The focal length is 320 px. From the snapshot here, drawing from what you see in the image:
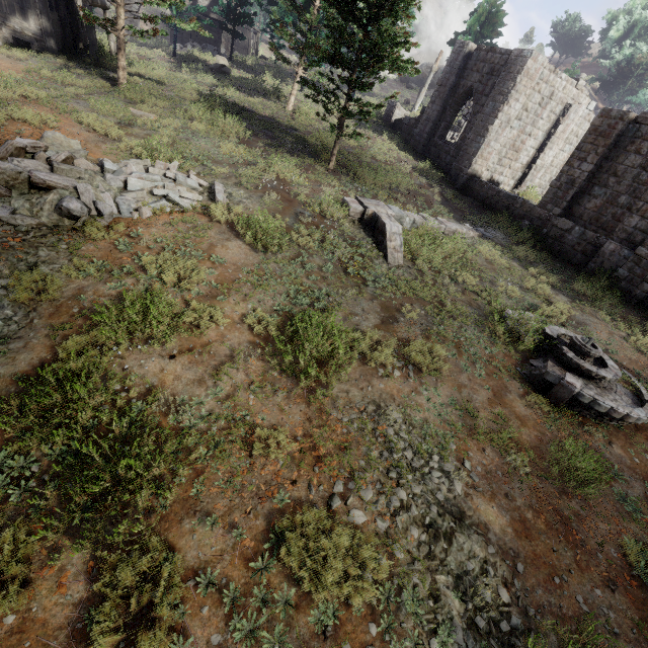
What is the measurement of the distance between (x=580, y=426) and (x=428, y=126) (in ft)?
69.3

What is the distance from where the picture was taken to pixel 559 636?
430 cm

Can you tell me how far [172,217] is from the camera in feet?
30.3

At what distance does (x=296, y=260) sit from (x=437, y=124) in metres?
18.6

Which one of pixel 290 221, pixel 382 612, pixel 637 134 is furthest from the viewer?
pixel 637 134

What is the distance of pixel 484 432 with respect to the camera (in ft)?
22.3

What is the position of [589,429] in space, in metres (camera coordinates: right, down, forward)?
(6.11, 2.43, 7.45)

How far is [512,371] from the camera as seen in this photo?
8.41 metres

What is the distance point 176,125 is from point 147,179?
5.74 metres

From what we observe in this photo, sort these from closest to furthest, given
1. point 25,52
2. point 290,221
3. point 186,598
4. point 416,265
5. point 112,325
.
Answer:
1. point 186,598
2. point 112,325
3. point 290,221
4. point 416,265
5. point 25,52

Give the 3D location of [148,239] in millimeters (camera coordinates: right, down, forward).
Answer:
(-4524, -2177, 8344)

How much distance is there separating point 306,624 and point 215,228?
29.1 ft

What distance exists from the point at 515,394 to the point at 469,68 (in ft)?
68.7

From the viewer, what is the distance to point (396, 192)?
15867mm

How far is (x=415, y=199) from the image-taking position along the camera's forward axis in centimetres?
1595

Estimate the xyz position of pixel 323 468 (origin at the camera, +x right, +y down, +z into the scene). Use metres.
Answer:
(-0.01, 2.43, 5.46)

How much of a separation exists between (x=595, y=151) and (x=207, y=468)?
18965mm

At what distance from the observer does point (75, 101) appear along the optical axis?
12.5m

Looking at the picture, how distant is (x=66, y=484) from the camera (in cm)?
441

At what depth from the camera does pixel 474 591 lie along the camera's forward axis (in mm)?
4629

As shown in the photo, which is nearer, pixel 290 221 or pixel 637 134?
pixel 290 221

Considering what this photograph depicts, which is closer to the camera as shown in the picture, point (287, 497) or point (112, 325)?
point (287, 497)

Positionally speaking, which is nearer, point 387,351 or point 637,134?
point 387,351
